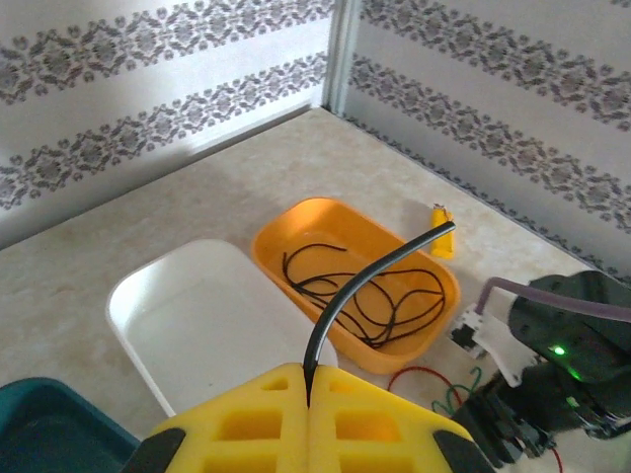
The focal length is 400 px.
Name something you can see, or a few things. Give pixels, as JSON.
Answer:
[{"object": "coiled black cable", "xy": [378, 300]}]

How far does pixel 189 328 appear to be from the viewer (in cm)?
47.0

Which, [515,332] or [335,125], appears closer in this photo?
[515,332]

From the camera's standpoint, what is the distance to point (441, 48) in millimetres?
688

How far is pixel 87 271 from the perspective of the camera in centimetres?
51.2

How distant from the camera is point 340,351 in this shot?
1.539ft

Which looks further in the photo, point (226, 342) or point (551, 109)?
point (551, 109)

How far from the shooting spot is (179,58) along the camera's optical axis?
0.59 m

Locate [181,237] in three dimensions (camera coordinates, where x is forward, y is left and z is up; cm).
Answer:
(57.0, 19.3, -0.1)

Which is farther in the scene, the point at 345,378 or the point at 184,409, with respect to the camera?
the point at 184,409

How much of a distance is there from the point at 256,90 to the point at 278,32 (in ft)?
0.34

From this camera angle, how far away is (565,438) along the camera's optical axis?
1.425ft

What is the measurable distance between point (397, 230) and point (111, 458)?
0.47 meters

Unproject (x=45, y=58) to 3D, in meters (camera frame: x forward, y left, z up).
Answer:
(0.461, 0.320, 0.211)

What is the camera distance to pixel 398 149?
33.71 inches

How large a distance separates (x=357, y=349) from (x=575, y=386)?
0.20m

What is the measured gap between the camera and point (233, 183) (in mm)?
659

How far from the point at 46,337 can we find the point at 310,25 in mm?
662
